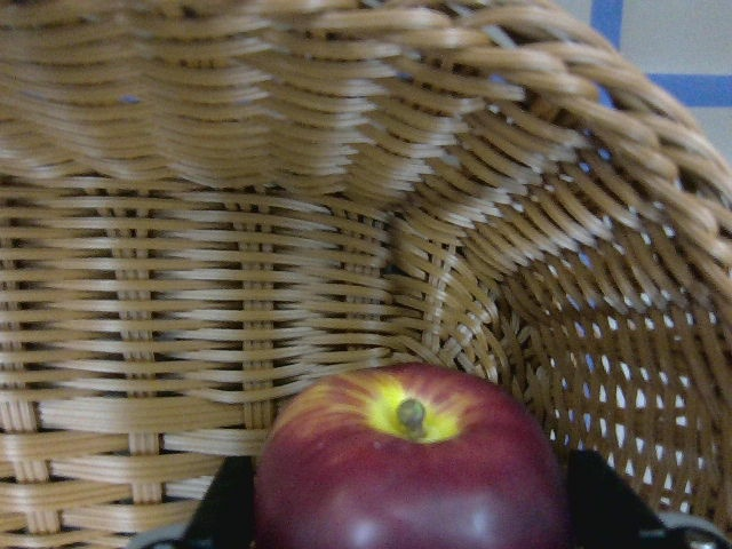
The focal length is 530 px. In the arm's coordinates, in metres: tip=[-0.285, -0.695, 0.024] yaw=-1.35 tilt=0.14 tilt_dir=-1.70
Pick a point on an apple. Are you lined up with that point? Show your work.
Apple: pixel (400, 456)
Where the gripper would land: (401, 450)
Gap right in the image ~ -0.009 m
Gap up in the image ~ 0.024 m
Image right, in the arm's axes = (cos(yaw), sin(yaw)) = (cos(-1.35), sin(-1.35)) = (0.219, -0.976)
Image up, in the arm's axes = (-sin(yaw), cos(yaw)) = (0.976, 0.219)
Move = gap right * image right + gap up * image up = -0.009 * (0.219, -0.976) + 0.024 * (0.976, 0.219) = (0.021, 0.014) m
Goal = tip + move = (-0.285, -0.695) + (0.021, 0.014) = (-0.264, -0.681) m
Distance to move = sqrt(0.021**2 + 0.014**2) = 0.025 m
Lined up (within 0.02 m)? 0.025 >= 0.02, so no
